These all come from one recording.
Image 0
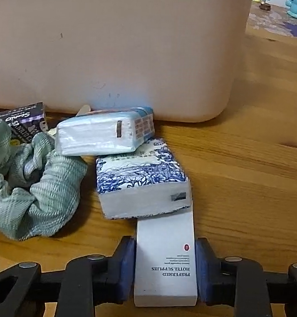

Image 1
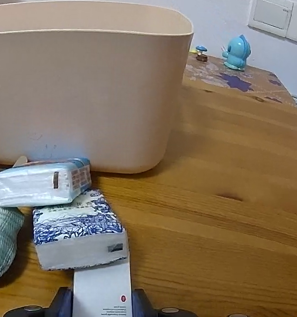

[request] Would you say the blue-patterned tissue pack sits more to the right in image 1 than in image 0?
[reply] No
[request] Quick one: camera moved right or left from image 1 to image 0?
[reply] Left
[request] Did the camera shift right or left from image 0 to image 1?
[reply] Right
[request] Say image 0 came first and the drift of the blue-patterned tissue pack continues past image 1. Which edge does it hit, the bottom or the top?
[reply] The bottom
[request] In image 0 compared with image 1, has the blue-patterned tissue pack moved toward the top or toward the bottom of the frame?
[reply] Toward the top
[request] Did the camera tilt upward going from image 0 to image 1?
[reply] Yes
